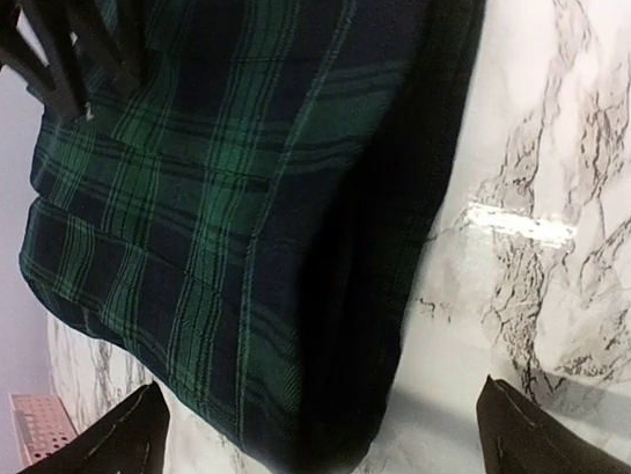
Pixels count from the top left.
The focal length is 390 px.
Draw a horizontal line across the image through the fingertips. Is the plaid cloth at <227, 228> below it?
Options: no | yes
no
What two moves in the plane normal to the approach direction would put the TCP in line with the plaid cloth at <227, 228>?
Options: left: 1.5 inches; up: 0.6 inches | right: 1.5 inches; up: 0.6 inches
left: 1.5 inches; up: 0.6 inches
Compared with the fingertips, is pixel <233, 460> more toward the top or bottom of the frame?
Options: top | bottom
bottom
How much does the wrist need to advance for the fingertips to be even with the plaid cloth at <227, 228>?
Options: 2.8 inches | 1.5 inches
2.8 inches
